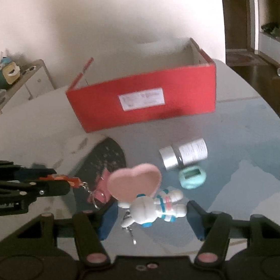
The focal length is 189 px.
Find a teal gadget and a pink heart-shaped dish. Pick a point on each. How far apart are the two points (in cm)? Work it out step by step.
Teal gadget: pixel (192, 177), depth ≈ 24.0 cm
Pink heart-shaped dish: pixel (134, 182), depth ≈ 24.2 cm
Offset in the image plane ≈ 7.6 cm
Depth offset = 24.2 − 24.0 = 0.2 cm
Distance = √(offset in the image plane² + depth offset²) = √(7.6² + 0.2²) = 7.6 cm
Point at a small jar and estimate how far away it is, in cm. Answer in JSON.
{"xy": [184, 153], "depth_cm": 25.1}
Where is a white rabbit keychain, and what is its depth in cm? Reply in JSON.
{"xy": [154, 207], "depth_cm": 14.5}
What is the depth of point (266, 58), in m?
2.043
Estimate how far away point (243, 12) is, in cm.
186.0
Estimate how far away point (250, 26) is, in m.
1.993
